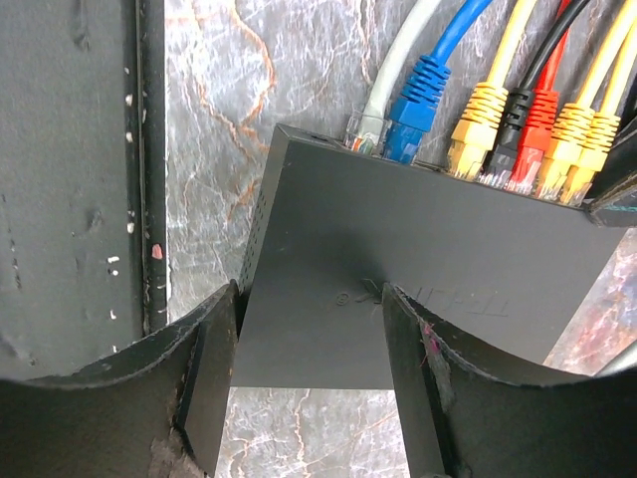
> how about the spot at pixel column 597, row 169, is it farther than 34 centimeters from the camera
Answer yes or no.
No
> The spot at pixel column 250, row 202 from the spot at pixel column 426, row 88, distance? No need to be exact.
~8 centimeters
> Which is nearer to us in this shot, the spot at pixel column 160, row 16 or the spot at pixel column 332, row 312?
It's the spot at pixel column 160, row 16.
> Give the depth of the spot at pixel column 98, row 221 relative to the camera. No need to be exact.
That's 14 centimeters.
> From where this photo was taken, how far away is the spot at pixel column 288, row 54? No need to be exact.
Depth: 13 centimeters.
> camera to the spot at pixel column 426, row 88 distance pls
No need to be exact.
Somewhere near 14 centimeters.
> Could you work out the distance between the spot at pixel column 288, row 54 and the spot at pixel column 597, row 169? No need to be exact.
Looks like 13 centimeters.
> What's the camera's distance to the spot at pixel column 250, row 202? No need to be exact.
Estimated at 15 centimeters.
